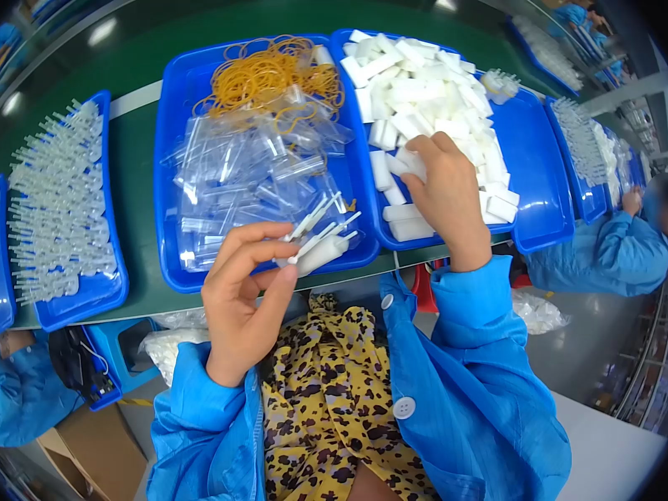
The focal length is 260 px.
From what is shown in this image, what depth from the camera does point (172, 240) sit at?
0.824 ft

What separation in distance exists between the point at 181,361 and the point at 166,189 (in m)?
0.193

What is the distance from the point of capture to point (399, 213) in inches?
11.41

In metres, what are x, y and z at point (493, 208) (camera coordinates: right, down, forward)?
(0.226, -0.060, 0.309)

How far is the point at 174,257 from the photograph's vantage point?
25.0cm

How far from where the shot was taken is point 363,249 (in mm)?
285

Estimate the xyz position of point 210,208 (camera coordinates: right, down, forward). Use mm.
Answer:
(-132, -46, 249)

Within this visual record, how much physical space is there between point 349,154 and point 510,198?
0.244m

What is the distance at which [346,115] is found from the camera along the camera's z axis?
0.284 metres

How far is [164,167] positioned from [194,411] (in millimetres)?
268

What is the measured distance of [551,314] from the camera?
27.59 inches

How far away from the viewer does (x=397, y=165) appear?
30.0 centimetres

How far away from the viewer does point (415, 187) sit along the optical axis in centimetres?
26.3

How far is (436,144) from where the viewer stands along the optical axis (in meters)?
0.242

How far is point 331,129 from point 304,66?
4.13 inches

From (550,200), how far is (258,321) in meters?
0.576

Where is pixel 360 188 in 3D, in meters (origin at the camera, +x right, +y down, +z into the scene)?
(0.030, -0.070, 0.286)

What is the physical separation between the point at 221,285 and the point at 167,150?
200 millimetres
